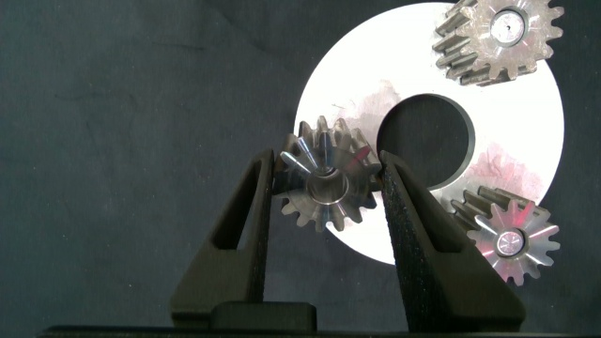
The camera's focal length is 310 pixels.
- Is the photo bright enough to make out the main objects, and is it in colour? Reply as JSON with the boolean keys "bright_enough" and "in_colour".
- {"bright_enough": true, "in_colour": true}
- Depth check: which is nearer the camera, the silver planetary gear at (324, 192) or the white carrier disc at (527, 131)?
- the silver planetary gear
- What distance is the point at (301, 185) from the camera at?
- ~4.6 in
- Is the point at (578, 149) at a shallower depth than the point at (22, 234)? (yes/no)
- yes
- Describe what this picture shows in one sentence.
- A dark two-fingered gripper holds a silver metal gear over the edge of a white ring-shaped disc, with two more metal gears resting on the disc, all on a dark surface.
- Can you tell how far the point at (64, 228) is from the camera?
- ~7.3 in
